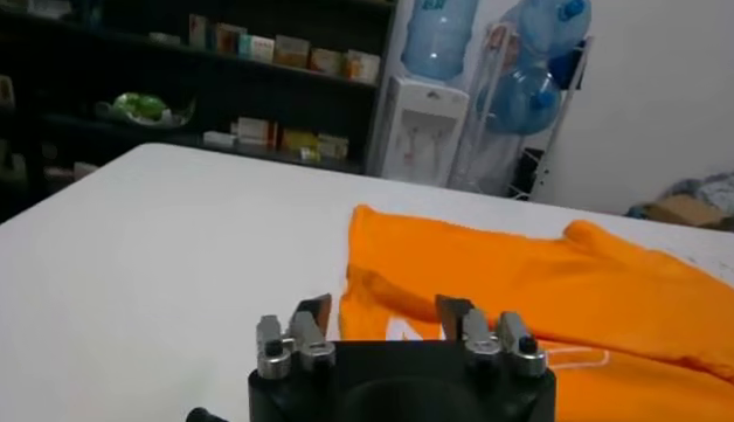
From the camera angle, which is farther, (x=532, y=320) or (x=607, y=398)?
(x=532, y=320)

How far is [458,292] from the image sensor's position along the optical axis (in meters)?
0.38

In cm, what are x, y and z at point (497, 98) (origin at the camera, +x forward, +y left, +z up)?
(161.3, -55.0, 47.2)

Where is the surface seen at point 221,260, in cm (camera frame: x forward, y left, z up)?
(35.9, 13.6, -4.6)

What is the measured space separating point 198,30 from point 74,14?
0.47 meters

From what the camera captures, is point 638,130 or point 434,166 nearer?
point 434,166

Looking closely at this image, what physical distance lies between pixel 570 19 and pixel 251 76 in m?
1.35

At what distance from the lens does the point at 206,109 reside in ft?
6.04

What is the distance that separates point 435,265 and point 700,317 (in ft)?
0.99

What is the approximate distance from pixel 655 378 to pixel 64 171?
227.0cm

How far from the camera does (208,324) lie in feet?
0.93

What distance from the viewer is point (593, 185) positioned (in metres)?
2.13

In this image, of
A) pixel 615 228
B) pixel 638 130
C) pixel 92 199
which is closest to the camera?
pixel 92 199

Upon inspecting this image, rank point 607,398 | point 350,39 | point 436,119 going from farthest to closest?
point 350,39, point 436,119, point 607,398

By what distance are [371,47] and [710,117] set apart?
1.83 meters

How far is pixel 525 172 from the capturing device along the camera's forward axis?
192.1 cm

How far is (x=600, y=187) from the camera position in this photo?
214.3 centimetres

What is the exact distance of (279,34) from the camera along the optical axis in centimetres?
175.6

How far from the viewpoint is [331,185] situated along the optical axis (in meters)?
0.58

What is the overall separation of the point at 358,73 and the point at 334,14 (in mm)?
349

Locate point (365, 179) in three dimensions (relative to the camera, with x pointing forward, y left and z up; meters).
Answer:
(0.635, 0.003, 0.052)

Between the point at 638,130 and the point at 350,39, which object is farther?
the point at 638,130

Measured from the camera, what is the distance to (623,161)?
6.848ft
